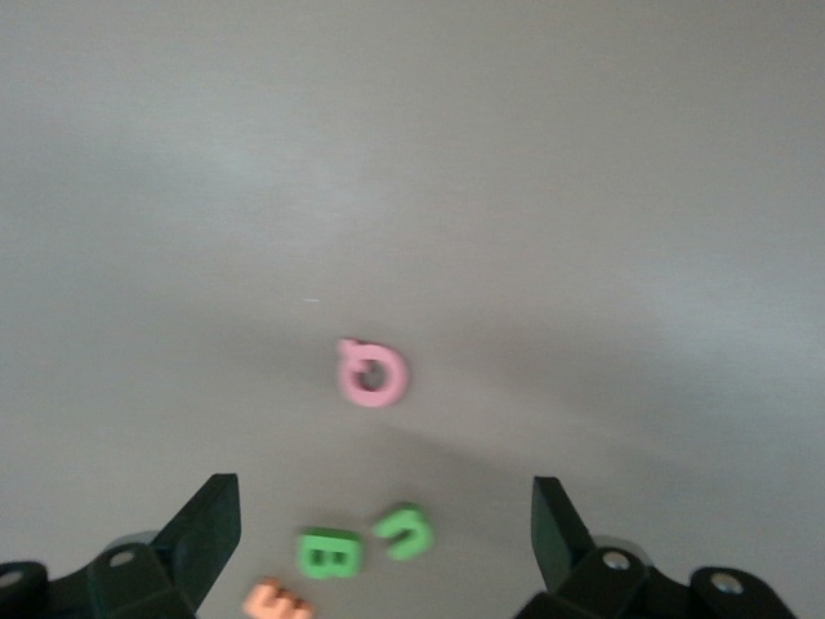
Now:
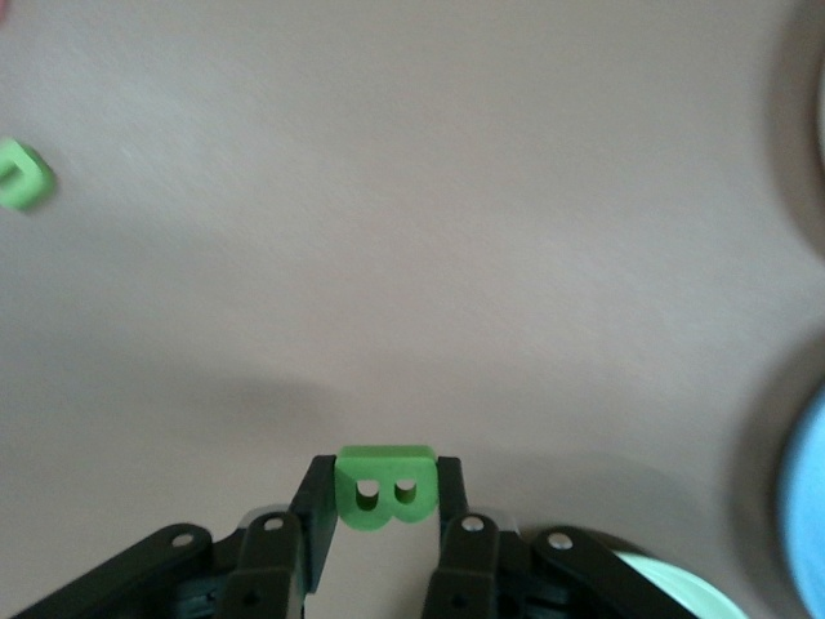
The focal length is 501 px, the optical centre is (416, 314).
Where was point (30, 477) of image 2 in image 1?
out of view
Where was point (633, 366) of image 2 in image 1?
out of view
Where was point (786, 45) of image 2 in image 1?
out of view
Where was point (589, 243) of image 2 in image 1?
out of view
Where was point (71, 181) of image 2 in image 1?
[447, 522]
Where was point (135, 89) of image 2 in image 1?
[507, 448]
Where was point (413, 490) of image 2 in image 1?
moved
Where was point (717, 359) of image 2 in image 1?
out of view
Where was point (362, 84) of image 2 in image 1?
[713, 444]
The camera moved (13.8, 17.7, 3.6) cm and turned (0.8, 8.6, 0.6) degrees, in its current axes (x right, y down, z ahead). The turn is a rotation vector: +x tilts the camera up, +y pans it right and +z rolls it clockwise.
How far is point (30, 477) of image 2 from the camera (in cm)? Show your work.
In image 1: out of view, so can't triangulate
Depth ≈ 24.1 cm
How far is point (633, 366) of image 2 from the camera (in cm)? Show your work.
In image 1: out of view, so can't triangulate
Depth ≈ 25.7 cm
